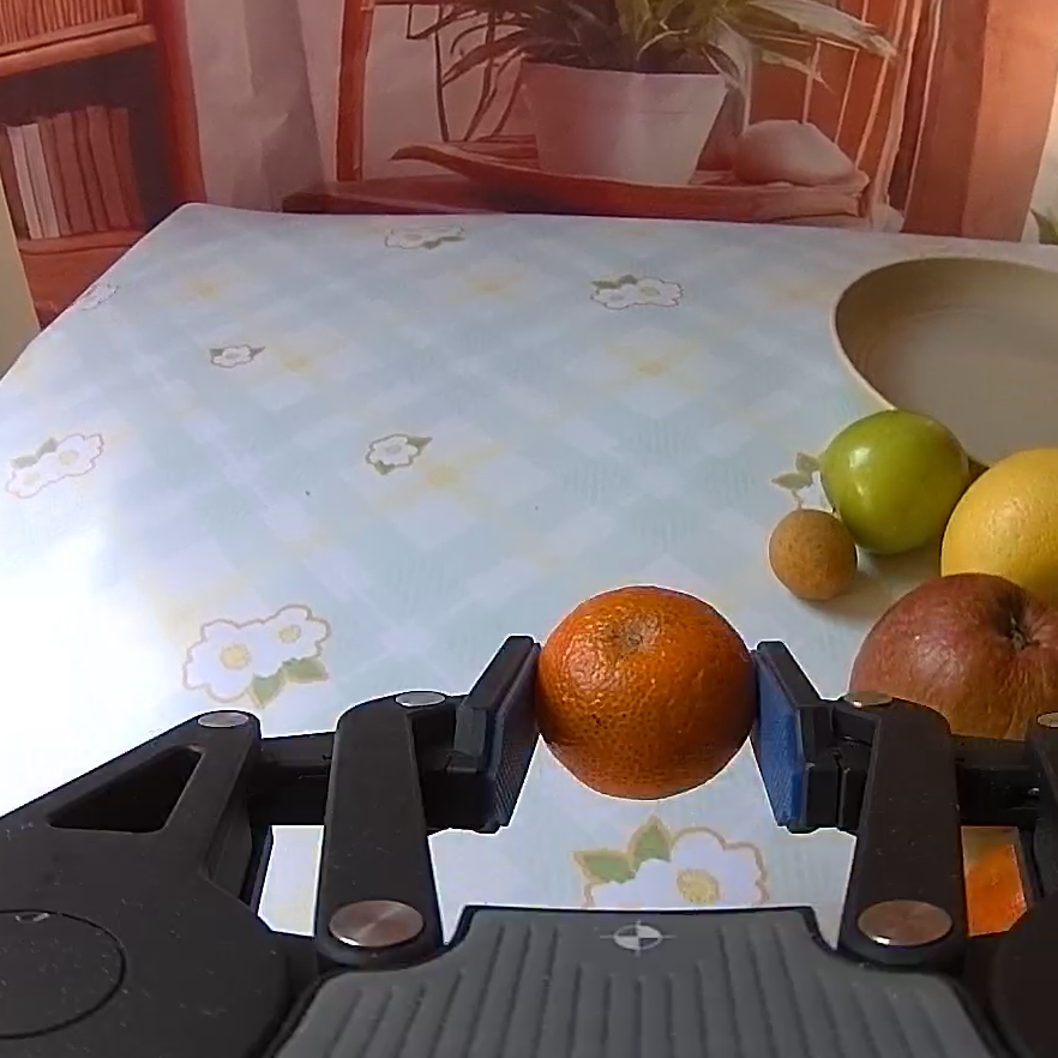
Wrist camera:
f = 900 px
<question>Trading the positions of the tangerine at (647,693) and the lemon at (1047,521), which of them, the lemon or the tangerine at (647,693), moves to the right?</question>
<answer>The tangerine.</answer>
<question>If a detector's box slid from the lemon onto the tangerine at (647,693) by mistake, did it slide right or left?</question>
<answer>Left.</answer>
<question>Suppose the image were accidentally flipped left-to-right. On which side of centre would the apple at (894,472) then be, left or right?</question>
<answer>Left.</answer>
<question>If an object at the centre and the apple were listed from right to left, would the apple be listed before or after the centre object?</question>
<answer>Before.</answer>
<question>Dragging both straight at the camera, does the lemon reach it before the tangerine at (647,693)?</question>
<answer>No.</answer>
